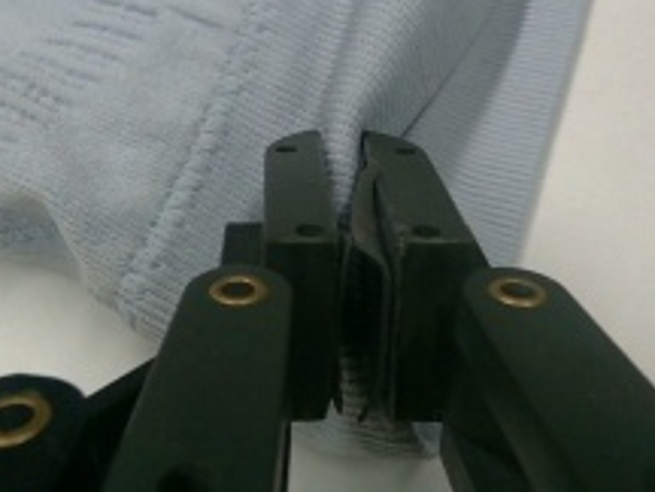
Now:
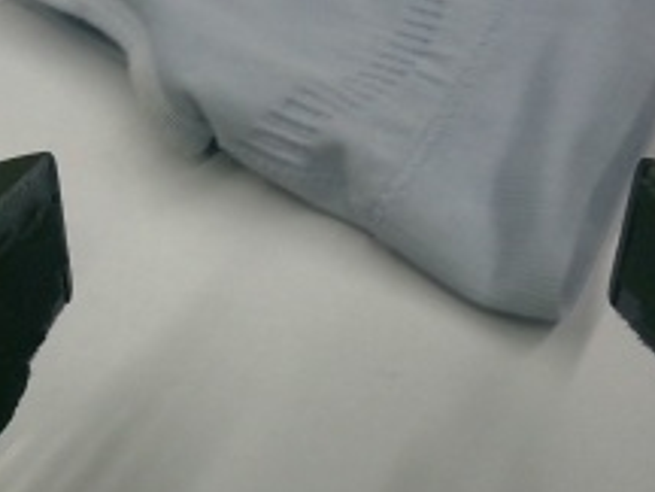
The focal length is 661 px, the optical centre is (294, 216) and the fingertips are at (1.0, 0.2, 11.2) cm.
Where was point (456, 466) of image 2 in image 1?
out of view
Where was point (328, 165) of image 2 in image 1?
[27, 224]
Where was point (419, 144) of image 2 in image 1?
[188, 156]
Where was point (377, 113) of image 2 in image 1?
[108, 107]
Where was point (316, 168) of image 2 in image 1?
[11, 231]
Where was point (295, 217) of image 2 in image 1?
[19, 287]
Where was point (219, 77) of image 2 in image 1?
out of view
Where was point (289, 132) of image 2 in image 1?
out of view
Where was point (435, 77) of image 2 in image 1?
[207, 14]
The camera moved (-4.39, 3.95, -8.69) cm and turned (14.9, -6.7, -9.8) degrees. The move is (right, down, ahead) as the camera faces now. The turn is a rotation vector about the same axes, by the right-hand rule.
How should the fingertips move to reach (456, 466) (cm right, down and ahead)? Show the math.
Same point in image 1: out of view, so can't triangulate
Estimated depth ≈ 15.0 cm
Right of the camera = (x - centre x) · depth / focal length = (456 - 294) · 15.0 / 661 = 3.7 cm
Down from the camera = (y - centre y) · depth / focal length = (466 - 216) · 15.0 / 661 = 5.7 cm
Offset = (right, down, depth) - fingertips = (3.7, 5.7, 15.0) - (1.0, 0.2, 11.2) = (2.7, 5.5, 3.8) cm
Would closing now pinch that exact spot? no
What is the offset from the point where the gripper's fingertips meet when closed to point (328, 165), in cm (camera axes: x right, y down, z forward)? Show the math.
Same point in image 1: (27, 224)
Lens distortion: small
Corrected for the turn = (27, 224) rotated by (-14.9, 6.7, 9.8) degrees = (95, 356)
Parallax in x = 95 - 328 = -233 px
Pixels from centre = 95 - 294 = -199 px
Depth = (focal length · move right - pixels from centre · move ahead) / parallax = (661 · (-4.39) - (-199) · (-8.69)) / (-233) = (-2901.79 - 1729.31) / (-233) = -4631.1 / (-233) = 19.9 cm
Right of the camera = (x - centre x) · depth / focal length = (328 - 294) · 19.9 / 661 = 1.0 cm
Down from the camera = (y - centre y) · depth / focal length = (165 - 216) · 19.9 / 661 = -1.5 cm
Offset = (right, down, depth) - fingertips = (1.0, -1.5, 19.9) - (1.0, 0.2, 11.2) = (0.0, -1.7, 8.7) cm
Would closing now pinch that exact spot? no
